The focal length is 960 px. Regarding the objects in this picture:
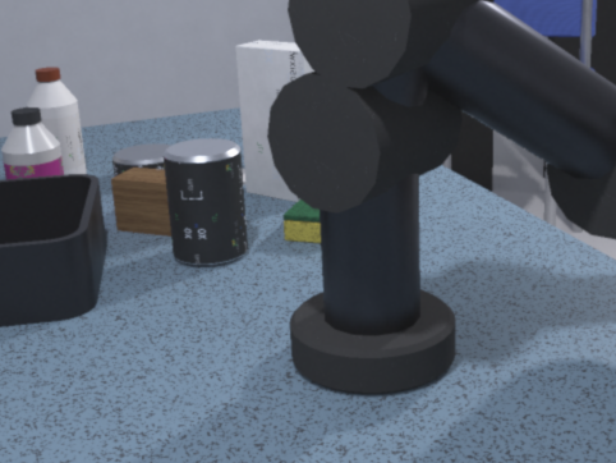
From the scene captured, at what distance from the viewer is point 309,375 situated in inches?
27.41

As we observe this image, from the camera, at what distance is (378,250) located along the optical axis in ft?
2.187

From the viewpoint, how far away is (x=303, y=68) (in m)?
1.025

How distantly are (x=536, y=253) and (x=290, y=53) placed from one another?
1.115 feet

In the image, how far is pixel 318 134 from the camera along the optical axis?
0.635 meters

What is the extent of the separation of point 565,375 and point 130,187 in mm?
508

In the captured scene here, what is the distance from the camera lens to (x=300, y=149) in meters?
0.648

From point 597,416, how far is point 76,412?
35.8 centimetres

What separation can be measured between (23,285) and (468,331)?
371 millimetres

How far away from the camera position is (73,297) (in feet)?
2.695

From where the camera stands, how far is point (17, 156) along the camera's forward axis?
1004 millimetres

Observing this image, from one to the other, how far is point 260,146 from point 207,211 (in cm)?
21.9

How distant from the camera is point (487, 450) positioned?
608 mm

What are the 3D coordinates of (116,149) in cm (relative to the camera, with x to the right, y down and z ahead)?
(-27.0, -11.7, 135.4)

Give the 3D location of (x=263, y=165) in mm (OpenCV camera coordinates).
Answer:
(-51, -76, 1103)

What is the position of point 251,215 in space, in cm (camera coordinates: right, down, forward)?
(-6.3, -1.8, 105.6)

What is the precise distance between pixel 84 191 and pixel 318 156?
417 mm

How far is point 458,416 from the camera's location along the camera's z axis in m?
0.648
